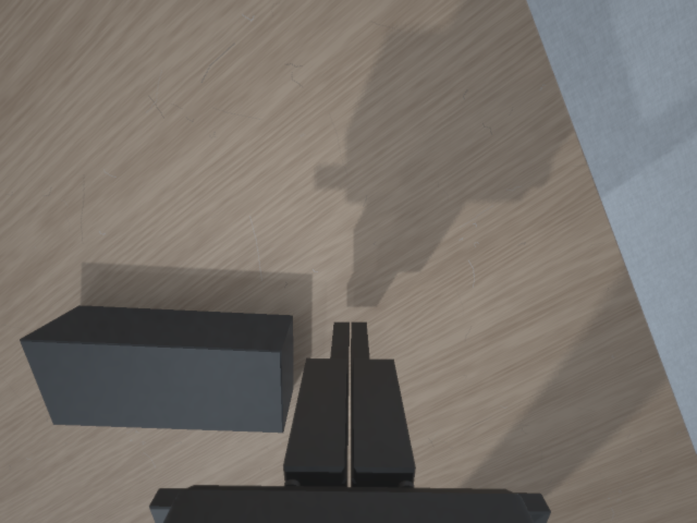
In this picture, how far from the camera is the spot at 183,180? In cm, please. Roughly 16.9 cm.
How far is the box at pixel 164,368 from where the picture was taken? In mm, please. About 167 mm.
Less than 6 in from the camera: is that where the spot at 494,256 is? nope
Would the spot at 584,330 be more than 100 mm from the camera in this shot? yep
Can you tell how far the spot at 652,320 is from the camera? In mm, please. 1018 mm.
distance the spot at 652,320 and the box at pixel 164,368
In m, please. 1.456 m
